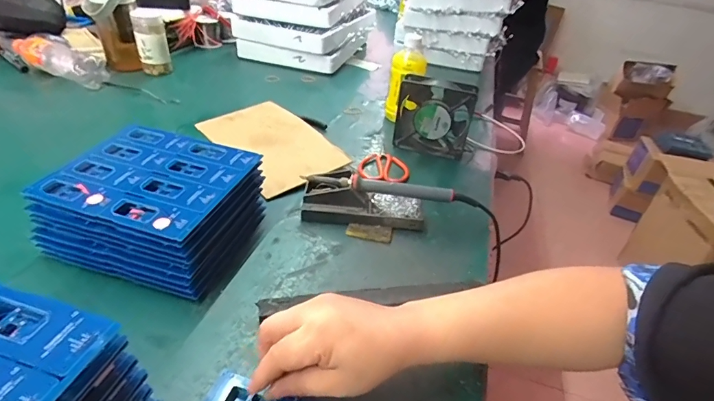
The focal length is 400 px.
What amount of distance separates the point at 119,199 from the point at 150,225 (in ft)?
0.20

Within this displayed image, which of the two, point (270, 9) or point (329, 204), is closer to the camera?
point (329, 204)

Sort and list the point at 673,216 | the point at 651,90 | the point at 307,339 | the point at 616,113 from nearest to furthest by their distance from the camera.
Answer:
1. the point at 307,339
2. the point at 673,216
3. the point at 651,90
4. the point at 616,113

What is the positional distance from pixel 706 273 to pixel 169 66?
3.125 feet

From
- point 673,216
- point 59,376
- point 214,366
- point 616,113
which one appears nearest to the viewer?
point 59,376

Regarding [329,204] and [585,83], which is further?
[585,83]

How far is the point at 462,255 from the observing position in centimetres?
51.1

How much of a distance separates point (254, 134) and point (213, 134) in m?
0.07

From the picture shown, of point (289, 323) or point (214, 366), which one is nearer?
point (289, 323)

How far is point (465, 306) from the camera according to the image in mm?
336

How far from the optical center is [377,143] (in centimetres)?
71.6

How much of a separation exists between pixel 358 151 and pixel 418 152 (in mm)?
104

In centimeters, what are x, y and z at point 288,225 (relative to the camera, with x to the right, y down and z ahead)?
(-8.9, 3.3, 52.6)

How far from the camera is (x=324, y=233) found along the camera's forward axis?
51.8cm

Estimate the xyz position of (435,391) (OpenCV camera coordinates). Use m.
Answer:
(0.071, 0.171, 0.363)

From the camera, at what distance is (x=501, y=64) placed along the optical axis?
224.0 centimetres

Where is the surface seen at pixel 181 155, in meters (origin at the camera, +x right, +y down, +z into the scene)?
(-0.212, -0.054, 0.489)

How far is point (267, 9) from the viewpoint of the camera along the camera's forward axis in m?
0.97

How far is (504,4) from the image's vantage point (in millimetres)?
978

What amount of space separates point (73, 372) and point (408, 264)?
1.115 ft

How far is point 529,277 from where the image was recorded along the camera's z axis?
0.38m

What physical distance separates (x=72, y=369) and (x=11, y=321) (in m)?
0.06

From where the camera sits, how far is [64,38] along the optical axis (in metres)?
0.90
